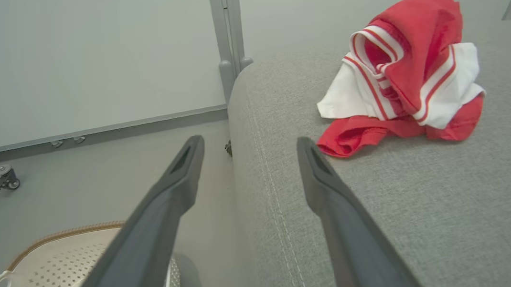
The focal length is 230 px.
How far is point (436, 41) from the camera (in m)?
0.199
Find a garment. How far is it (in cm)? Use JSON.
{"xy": [407, 76], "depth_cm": 19.7}
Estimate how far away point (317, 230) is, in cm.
19.6
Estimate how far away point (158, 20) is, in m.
0.629
